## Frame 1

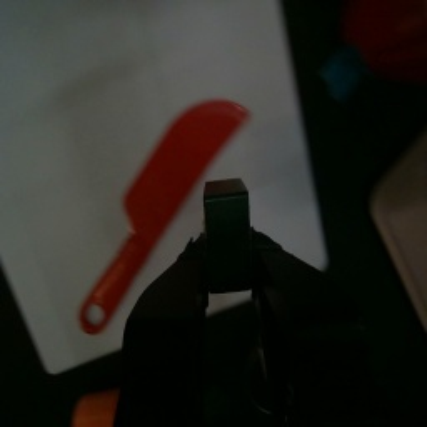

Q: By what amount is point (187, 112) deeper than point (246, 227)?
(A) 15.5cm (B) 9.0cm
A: B
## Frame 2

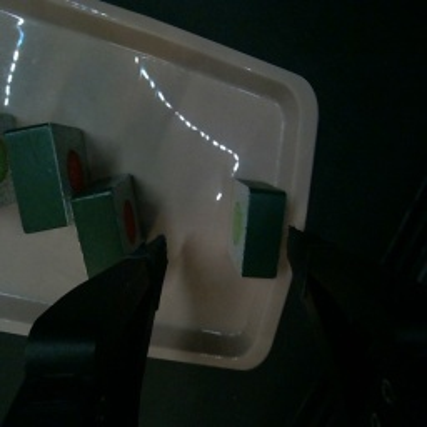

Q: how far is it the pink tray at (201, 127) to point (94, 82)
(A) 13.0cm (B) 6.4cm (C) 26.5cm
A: B
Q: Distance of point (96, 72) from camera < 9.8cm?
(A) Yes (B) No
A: B
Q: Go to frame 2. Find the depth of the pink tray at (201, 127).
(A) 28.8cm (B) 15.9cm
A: B
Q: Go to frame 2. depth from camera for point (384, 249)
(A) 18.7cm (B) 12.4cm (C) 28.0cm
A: A
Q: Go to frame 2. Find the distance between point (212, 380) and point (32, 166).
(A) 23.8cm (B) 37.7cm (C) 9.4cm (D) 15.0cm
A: D
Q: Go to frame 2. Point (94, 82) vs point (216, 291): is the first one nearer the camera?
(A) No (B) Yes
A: B
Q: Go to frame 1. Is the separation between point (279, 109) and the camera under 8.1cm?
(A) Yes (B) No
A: B
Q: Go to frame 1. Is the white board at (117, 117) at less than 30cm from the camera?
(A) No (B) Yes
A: B
